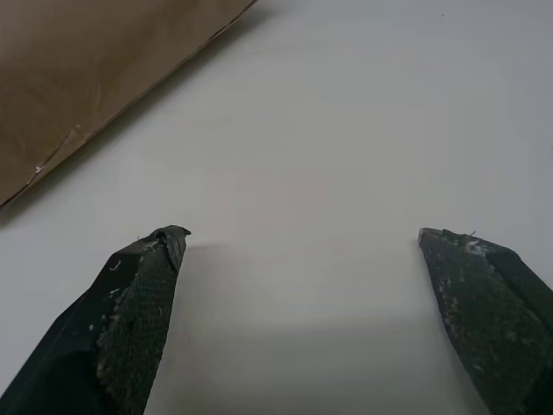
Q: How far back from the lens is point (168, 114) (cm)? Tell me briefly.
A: It's about 16.7 cm away.
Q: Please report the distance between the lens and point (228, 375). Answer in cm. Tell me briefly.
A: 8.6 cm from the camera.
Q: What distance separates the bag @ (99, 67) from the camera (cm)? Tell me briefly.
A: I'd say 13.5 cm.
